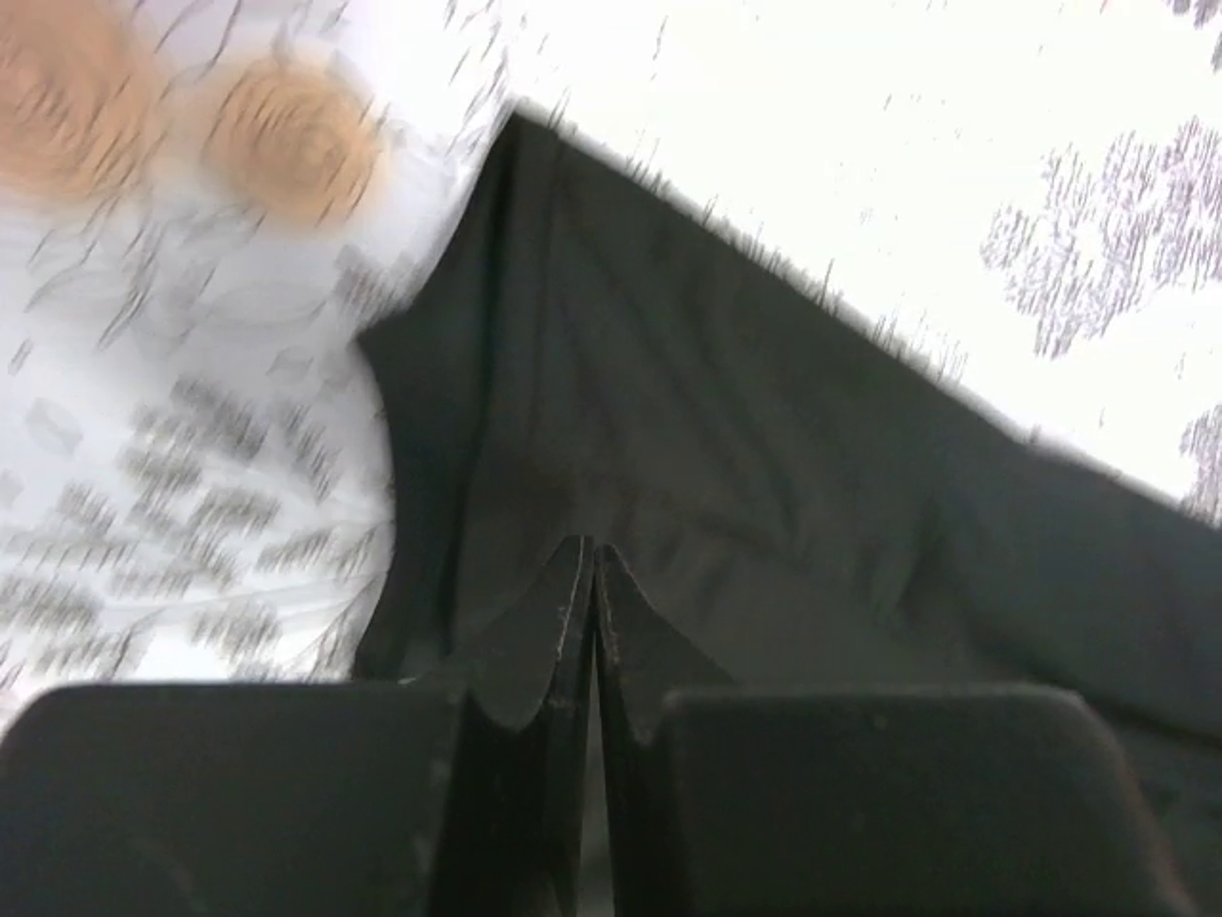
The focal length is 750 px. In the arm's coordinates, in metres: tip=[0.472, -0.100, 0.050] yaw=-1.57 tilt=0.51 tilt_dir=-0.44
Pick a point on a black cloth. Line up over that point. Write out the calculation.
Black cloth: pixel (596, 373)
Going straight down, the gripper lands at: (566, 503)
Offset right in the picture ≈ 0.007 m
Offset up in the picture ≈ 0.030 m
Picture right, in the arm's axes = (cos(yaw), sin(yaw)) = (cos(-1.57), sin(-1.57)) = (0.001, -1.000)
Picture up, in the arm's axes = (-sin(yaw), cos(yaw)) = (1.000, 0.001)
Move = offset right × picture right + offset up × picture up = 0.007 × (0.001, -1.000) + 0.030 × (1.000, 0.001) = (0.030, -0.007) m
Target = tip + move = (0.472, -0.100) + (0.030, -0.007) = (0.502, -0.107) m
Length of the move = √(0.030² + (-0.007)²) = 0.031 m
Lined up to begin with (within 0.02 m)? 0.031 ≥ 0.02, so no
